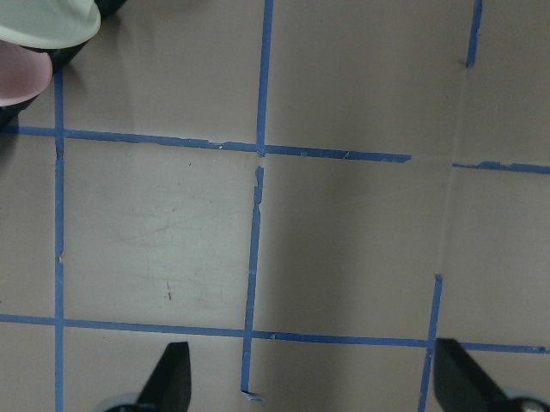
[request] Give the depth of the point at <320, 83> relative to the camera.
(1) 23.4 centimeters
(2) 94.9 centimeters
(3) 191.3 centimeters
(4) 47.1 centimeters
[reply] (4)
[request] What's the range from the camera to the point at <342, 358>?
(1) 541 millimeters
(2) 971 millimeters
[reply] (1)
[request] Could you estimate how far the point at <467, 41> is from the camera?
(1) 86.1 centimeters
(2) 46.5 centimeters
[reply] (2)
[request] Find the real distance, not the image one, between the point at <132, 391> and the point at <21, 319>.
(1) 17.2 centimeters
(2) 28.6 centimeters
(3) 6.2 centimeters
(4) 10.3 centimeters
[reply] (1)
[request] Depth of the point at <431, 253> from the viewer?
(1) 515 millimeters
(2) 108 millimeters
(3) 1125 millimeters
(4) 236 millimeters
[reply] (1)
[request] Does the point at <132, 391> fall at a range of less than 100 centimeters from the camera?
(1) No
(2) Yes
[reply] (2)
